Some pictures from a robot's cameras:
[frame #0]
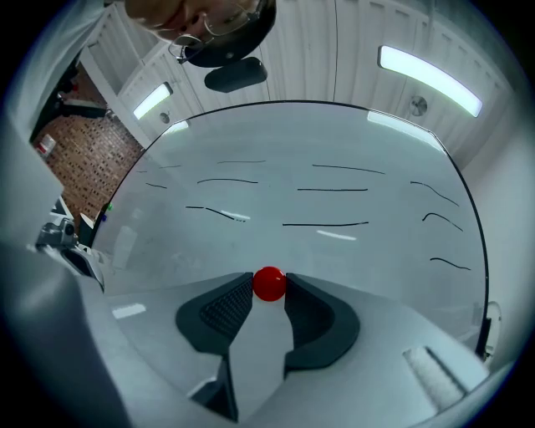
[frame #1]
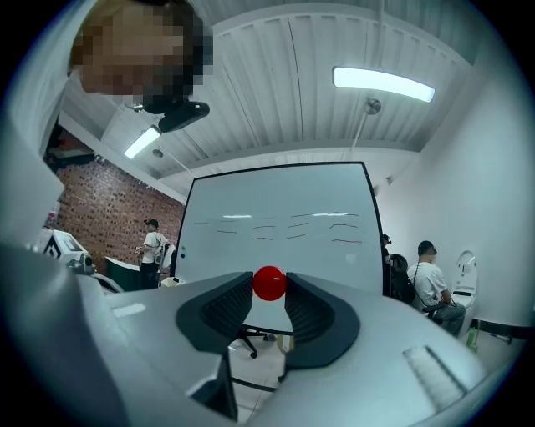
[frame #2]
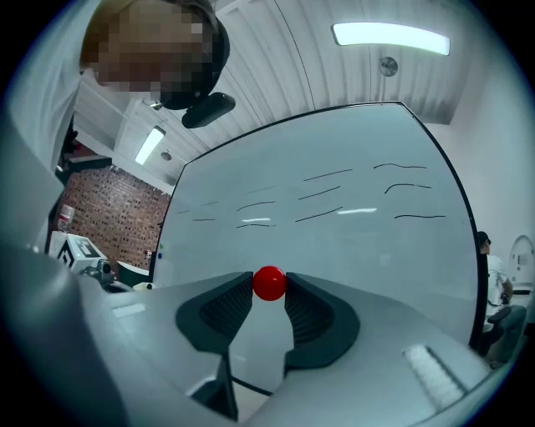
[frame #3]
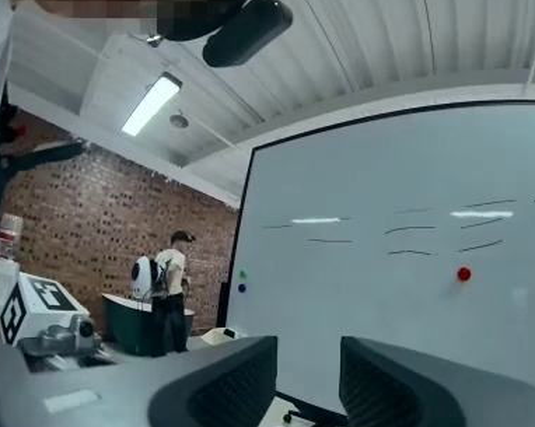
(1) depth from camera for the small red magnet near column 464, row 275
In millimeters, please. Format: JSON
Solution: {"result_mm": 309}
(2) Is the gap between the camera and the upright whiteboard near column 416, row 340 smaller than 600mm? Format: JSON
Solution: {"result": true}
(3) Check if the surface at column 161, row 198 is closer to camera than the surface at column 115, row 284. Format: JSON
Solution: {"result": false}
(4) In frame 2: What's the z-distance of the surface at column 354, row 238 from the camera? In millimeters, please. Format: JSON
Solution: {"result_mm": 195}
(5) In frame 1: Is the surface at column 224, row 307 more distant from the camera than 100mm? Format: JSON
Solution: {"result": false}
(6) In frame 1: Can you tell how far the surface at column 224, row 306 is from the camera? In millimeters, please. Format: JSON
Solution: {"result_mm": 62}
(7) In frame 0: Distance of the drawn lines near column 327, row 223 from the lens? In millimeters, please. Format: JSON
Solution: {"result_mm": 141}
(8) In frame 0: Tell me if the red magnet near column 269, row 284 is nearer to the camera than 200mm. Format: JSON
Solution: {"result": true}
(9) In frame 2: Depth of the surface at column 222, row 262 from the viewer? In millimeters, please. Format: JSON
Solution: {"result_mm": 288}
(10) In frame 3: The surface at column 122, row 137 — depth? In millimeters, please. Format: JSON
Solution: {"result_mm": 2353}
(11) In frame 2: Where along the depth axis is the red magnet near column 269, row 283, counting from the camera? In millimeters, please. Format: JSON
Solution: {"result_mm": 96}
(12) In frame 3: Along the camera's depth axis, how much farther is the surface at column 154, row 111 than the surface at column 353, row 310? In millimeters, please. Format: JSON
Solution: {"result_mm": 1224}
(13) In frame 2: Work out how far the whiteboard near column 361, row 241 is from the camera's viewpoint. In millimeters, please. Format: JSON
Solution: {"result_mm": 188}
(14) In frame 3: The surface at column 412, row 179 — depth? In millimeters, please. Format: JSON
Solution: {"result_mm": 441}
